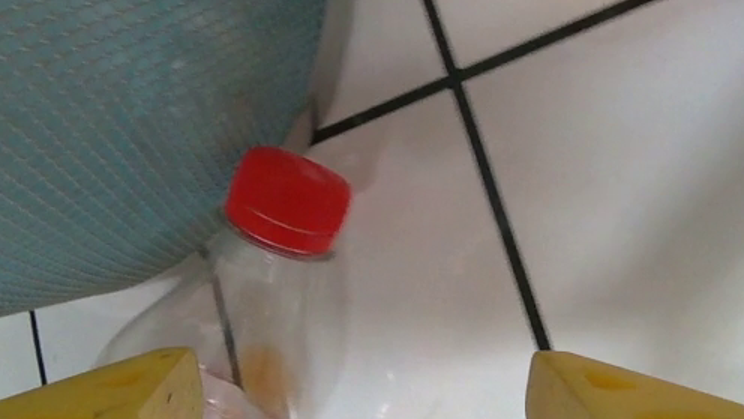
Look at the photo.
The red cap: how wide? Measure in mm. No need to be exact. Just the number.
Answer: 29
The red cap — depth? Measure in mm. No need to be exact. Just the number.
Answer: 142
